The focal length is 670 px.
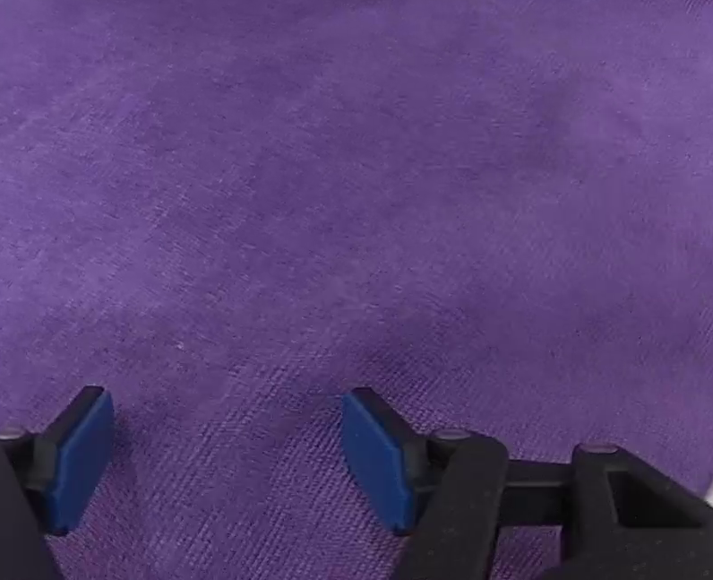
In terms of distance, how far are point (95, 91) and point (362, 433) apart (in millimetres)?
138

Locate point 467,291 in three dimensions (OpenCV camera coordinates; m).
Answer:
(0.029, 0.001, 0.172)

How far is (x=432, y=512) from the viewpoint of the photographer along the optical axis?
86mm

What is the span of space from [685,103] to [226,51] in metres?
0.157

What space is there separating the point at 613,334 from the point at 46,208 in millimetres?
163

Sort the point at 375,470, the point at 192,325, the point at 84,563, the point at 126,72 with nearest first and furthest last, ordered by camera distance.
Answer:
the point at 375,470, the point at 84,563, the point at 192,325, the point at 126,72

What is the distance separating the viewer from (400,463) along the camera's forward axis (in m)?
0.109

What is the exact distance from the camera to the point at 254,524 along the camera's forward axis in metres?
0.149

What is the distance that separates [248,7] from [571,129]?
0.112m

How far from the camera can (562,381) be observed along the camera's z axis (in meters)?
0.168

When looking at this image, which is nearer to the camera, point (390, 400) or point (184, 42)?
point (390, 400)

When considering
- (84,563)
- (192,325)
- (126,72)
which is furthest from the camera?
(126,72)

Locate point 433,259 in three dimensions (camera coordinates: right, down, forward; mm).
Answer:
(21, -8, 175)

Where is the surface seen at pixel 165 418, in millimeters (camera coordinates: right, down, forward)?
(-46, 32, 155)

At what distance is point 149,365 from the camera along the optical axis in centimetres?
16.0

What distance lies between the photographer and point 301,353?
0.163 metres

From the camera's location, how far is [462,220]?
0.181m

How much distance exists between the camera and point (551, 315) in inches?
6.78

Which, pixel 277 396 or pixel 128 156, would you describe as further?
pixel 128 156

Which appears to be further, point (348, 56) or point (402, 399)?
point (348, 56)

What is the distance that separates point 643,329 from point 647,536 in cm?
11.1

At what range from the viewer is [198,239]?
175 mm

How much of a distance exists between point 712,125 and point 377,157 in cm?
12.1
